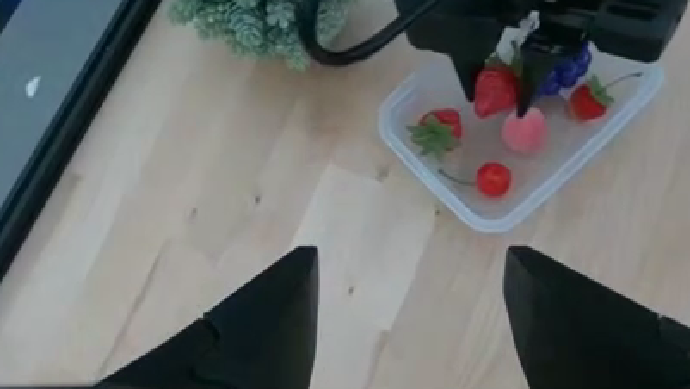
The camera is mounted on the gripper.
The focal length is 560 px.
I'm trying to figure out how much farther back point (289, 95) is than point (437, 308). Any idea (meters)? Format: JSON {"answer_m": 0.062}
Please compute the straight-line distance between point (86, 243) and point (98, 66). [meters] Format: JSON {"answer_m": 0.149}
Tell me the distance from the camera to point (346, 367). [meters] Format: JSON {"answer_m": 0.392}
Could you estimate how far point (98, 66) is from the camera (meters)? Format: JSON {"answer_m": 0.473}
Could you tell me how far apart point (55, 272) and point (289, 95) really are (meters)? Format: JSON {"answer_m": 0.233}
Need depth of point (55, 272) from the camera. [meters] Format: JSON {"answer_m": 0.450}
Compare the depth of point (86, 243) and point (184, 6). Which is farther? Format: JSON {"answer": "point (86, 243)"}
What's the straight distance from point (184, 6) over to point (346, 367) (meters)? Format: JSON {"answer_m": 0.272}
